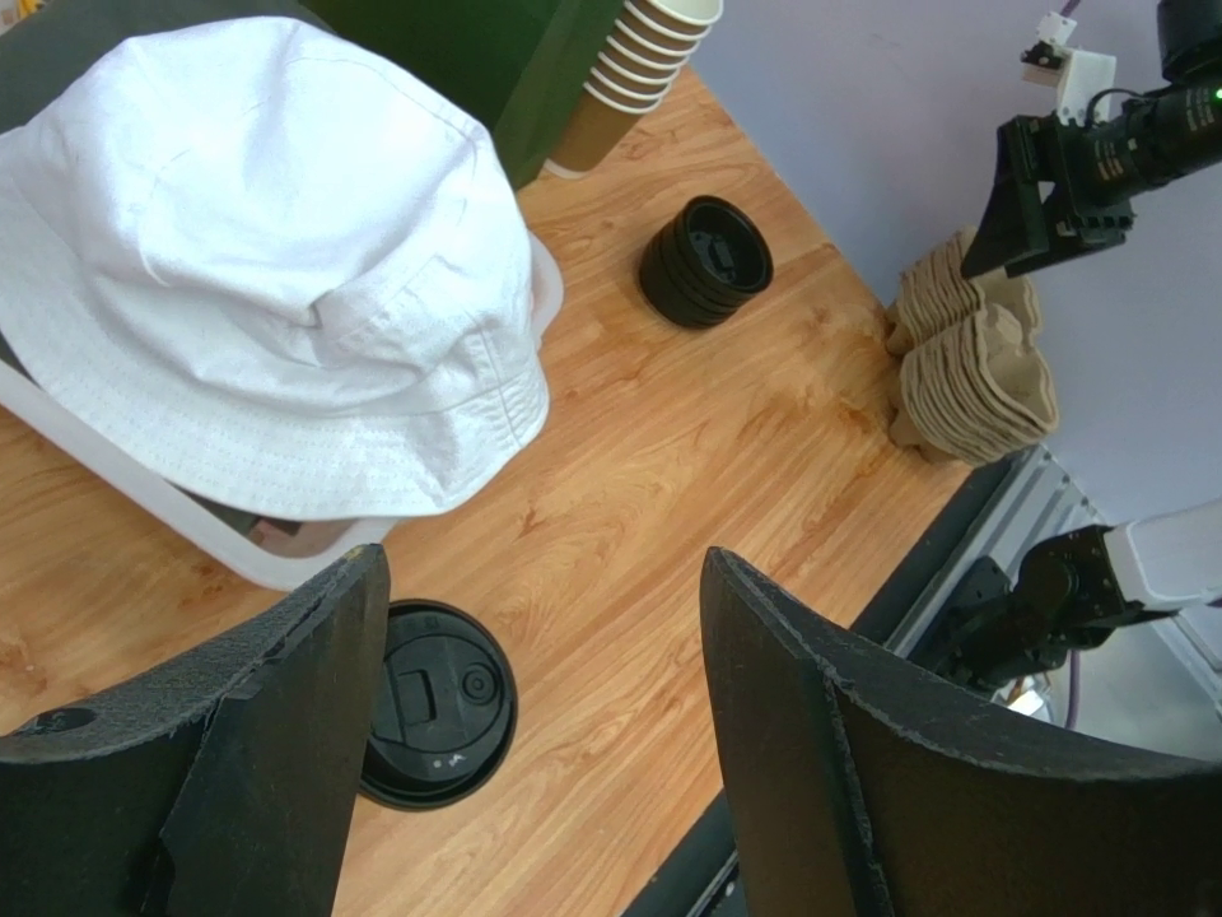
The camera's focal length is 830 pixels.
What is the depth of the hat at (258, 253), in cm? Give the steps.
Real span ≈ 22.2 cm
Opposite edges: (113, 51), (444, 511)
Apparent span = √((444 - 113)² + (511 - 51)²) = 567 px
Distance from the camera = focal length × real span / apparent span = 830 × 22.2 / 567 = 32.5 cm
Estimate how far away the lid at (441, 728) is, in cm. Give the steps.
Real span ≈ 8.2 cm
Opposite edges: (428, 808), (462, 612)
Apparent span = √((462 - 428)² + (808 - 612)²) = 199 px
Distance from the camera = focal length × real span / apparent span = 830 × 8.2 / 199 = 34.2 cm
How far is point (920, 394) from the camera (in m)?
0.70
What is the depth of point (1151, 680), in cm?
77.4
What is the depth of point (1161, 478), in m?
0.80
